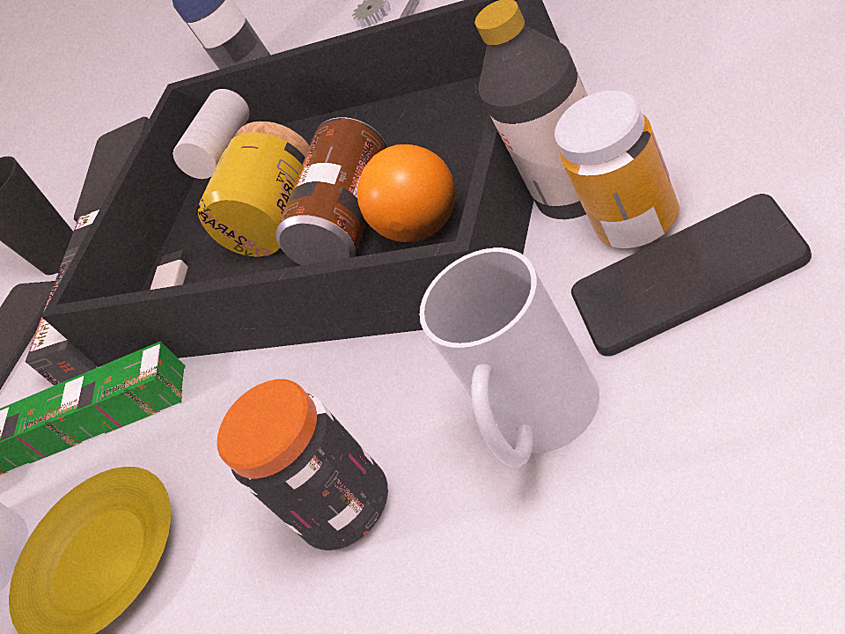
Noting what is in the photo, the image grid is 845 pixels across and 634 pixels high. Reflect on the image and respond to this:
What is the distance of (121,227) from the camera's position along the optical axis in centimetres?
92.1

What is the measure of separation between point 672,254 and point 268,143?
36.6 cm

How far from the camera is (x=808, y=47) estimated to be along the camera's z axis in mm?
746

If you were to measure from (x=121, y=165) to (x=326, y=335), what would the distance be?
0.45 m

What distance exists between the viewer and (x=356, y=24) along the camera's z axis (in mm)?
1072

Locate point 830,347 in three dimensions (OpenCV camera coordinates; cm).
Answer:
(23.7, 1.8, 58.1)

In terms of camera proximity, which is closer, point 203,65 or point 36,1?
point 203,65

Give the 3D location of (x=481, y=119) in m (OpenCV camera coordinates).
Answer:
(0.052, -0.171, 0.866)

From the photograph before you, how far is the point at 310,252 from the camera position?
806 millimetres

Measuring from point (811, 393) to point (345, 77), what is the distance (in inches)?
21.57

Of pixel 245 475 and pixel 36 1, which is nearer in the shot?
pixel 245 475

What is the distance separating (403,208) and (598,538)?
29.7cm

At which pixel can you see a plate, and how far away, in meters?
(91, 554), 0.741 meters

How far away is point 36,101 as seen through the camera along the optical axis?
134.1 centimetres

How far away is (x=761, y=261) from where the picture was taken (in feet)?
2.07

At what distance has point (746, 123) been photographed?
72.5 centimetres

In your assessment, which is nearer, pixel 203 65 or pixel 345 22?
pixel 345 22

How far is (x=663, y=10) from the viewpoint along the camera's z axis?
854 mm

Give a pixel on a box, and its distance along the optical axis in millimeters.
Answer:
(90, 405), 802 millimeters
